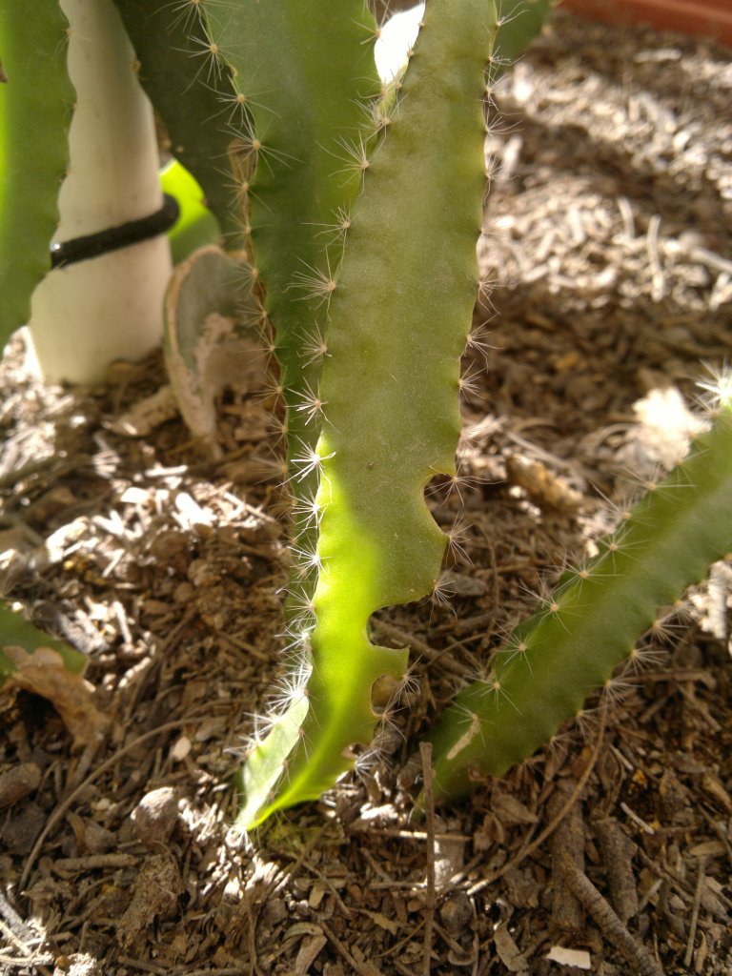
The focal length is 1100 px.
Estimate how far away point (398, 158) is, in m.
0.256
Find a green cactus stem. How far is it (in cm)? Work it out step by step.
Pixel: (211, 335)
Opposite edges: (213, 450), (214, 247)
Span in pixels = √((214 - 213)² + (450 - 247)²) = 203 px
Physical span ≈ 6.6 cm
Depth = focal length × physical span / span in pixels = 1100 × 6.6 / 203 = 35.8 cm
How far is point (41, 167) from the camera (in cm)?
29.2
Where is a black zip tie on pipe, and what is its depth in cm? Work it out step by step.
Pixel: (116, 236)
Opposite edges: (50, 260), (179, 212)
Span in pixels = √((179 - 50)² + (260 - 212)²) = 138 px
Physical span ≈ 4.3 cm
Depth = focal length × physical span / span in pixels = 1100 × 4.3 / 138 = 34.3 cm
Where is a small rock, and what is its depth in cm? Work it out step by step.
Pixel: (155, 816)
Opposite edges: (146, 844), (167, 786)
Span in pixels = √((167 - 146)² + (844 - 786)²) = 62 px
Physical span ≈ 1.6 cm
Depth = focal length × physical span / span in pixels = 1100 × 1.6 / 62 = 28.4 cm
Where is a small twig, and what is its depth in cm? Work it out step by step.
Pixel: (554, 819)
Opposite edges: (472, 895), (606, 707)
Span in pixels = √((606 - 472)² + (895 - 707)²) = 231 px
Physical span ≈ 5.9 cm
Depth = focal length × physical span / span in pixels = 1100 × 5.9 / 231 = 28.1 cm
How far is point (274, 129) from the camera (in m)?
0.280
